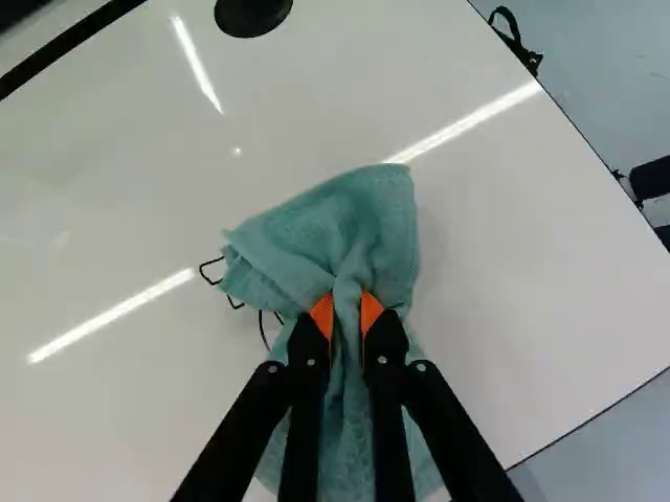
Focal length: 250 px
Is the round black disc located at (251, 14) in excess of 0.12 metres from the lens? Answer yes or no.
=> yes
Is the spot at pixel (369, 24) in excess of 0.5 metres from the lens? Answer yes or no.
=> no
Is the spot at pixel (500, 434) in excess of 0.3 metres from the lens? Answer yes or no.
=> no
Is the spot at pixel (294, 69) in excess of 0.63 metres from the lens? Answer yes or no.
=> no
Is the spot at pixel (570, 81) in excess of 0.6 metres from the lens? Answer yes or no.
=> yes
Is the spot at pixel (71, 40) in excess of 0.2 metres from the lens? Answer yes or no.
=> yes
